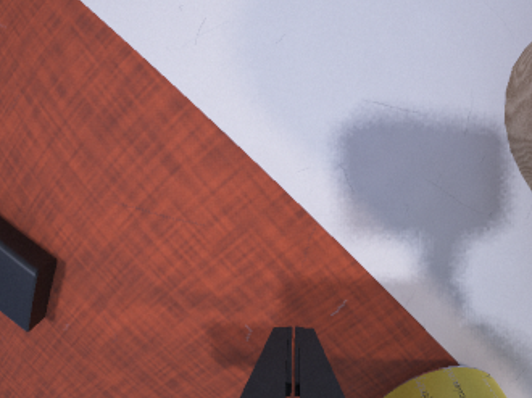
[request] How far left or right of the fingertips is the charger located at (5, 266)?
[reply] 10.5 centimetres to the left
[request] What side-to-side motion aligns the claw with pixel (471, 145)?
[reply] 5.7 centimetres to the right
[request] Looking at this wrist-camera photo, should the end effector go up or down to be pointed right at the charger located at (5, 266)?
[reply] Up
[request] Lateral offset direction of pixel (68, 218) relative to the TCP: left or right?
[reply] Left
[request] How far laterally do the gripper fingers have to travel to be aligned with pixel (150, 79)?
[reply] 4.3 centimetres to the left
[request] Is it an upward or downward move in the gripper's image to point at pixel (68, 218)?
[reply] Up
